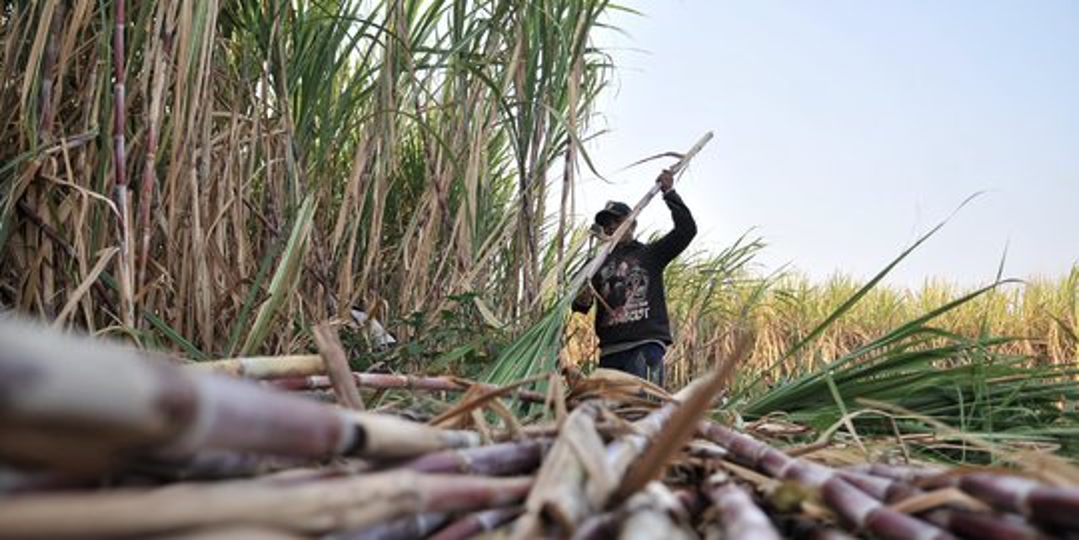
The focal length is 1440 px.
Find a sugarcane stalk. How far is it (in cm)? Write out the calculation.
Location: (398, 385)
Opposite edges: (194, 365), (546, 397)
Size in the image = √((546 − 194)² + (397 − 365)²) = 353 px
Physical size ≈ 76.0 cm
Distance from the camera = focal length × physical size / size in the image = 1440 × 76.0 / 353 = 310.0 cm
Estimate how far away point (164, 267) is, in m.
4.318
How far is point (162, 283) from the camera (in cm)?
421.6
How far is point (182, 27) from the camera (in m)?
4.138
